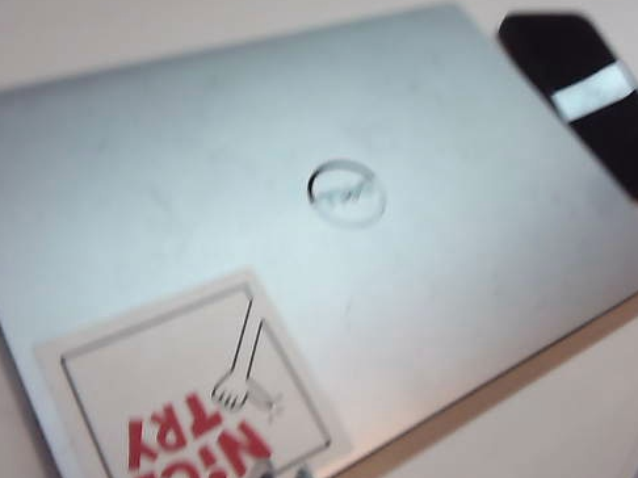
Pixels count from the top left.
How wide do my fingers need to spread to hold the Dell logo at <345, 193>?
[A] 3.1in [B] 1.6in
[B]
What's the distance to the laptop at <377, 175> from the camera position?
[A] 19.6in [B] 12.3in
[B]
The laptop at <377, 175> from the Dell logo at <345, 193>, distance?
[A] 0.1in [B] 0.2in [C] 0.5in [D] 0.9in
[D]
